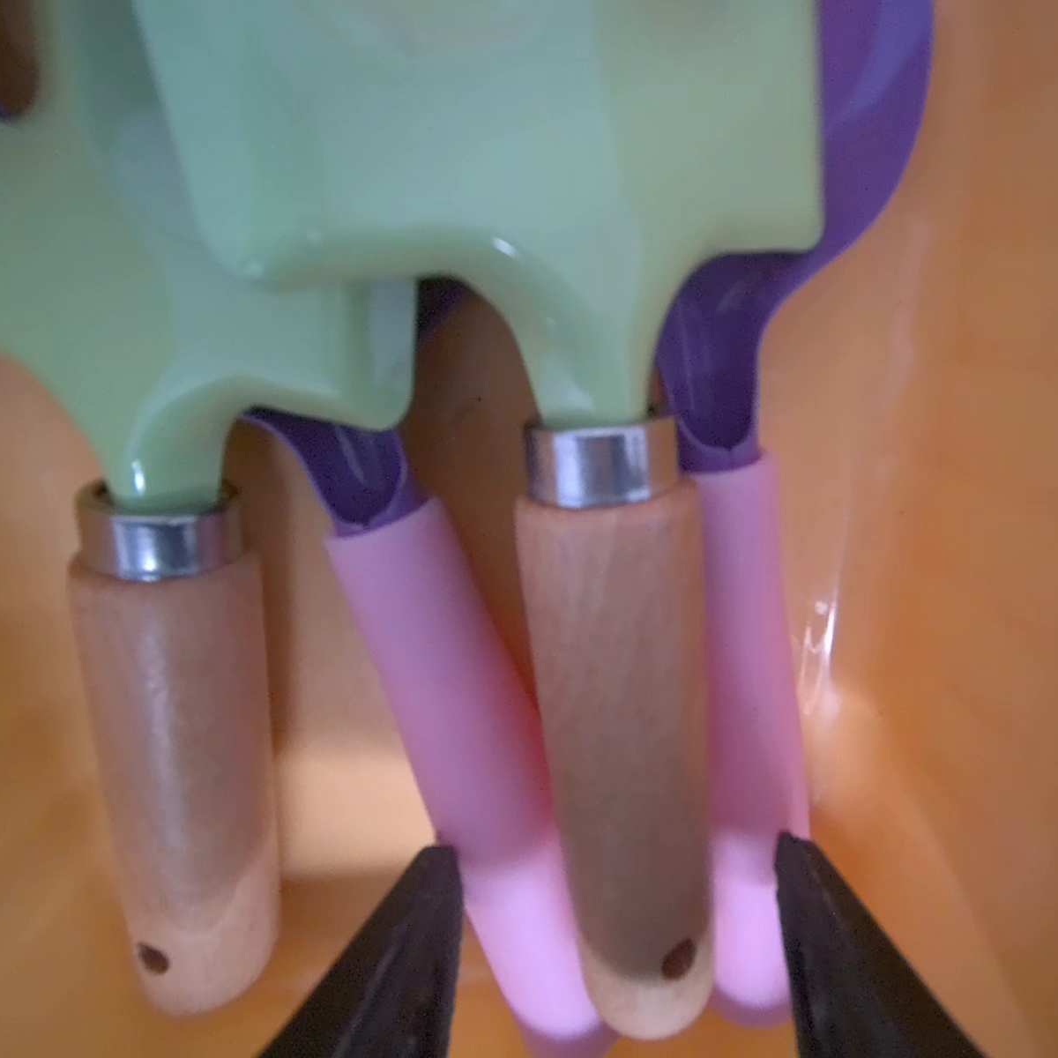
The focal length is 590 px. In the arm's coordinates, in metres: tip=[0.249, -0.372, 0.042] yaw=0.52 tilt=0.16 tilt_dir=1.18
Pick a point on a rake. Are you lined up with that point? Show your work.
Rake: at (608, 640)
Going straight down, the gripper lands at: (596, 864)
Offset right in the picture ≈ 0.000 m
Offset up in the picture ≈ 0.045 m
Picture right, in the arm's axes = (cos(yaw), sin(yaw)) = (cos(0.52), sin(0.52)) = (0.868, 0.497)
Picture up, in the arm's axes = (-sin(yaw), cos(yaw)) = (-0.497, 0.868)
Move = offset right · picture right + offset up · picture up = 0.000 · (0.868, 0.497) + 0.045 · (-0.497, 0.868) = (-0.022, 0.039) m
Goal = tip + move = (0.249, -0.372) + (-0.022, 0.039) = (0.227, -0.333) m
Length of the move = √((-0.022)² + 0.039²) = 0.045 m
Lined up (within 0.02 m)? 0.045 ≥ 0.02, so no
